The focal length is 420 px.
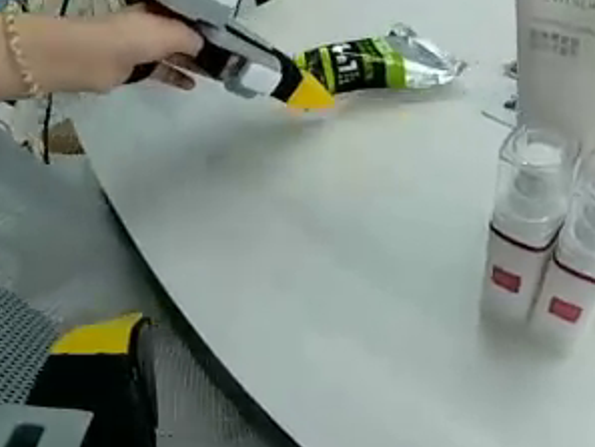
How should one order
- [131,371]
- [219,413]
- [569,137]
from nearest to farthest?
1. [131,371]
2. [569,137]
3. [219,413]

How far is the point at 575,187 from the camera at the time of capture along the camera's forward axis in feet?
0.419

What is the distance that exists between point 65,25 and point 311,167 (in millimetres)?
220

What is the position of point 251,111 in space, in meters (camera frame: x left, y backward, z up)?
(0.049, -0.421, 0.112)

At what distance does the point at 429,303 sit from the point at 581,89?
0.148 metres

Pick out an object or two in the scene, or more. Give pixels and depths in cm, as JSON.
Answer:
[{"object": "pouch", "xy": [375, 63], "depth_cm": 35.1}, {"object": "white tube", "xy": [575, 31], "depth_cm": 13.0}]

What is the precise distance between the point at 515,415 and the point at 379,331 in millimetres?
91

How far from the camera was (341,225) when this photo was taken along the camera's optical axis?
297 millimetres

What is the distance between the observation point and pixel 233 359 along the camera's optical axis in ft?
0.828

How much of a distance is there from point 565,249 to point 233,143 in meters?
0.313

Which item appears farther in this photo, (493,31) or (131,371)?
(493,31)

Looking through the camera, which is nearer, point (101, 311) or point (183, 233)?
point (101, 311)

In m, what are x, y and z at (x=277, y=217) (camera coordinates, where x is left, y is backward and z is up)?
(0.015, -0.318, 0.004)

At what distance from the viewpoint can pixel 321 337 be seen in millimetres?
247

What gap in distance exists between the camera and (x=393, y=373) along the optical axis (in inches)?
8.68

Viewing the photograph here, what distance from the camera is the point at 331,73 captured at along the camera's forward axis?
35.2 cm

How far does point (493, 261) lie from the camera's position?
17.7 cm

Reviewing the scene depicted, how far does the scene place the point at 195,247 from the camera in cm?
31.9
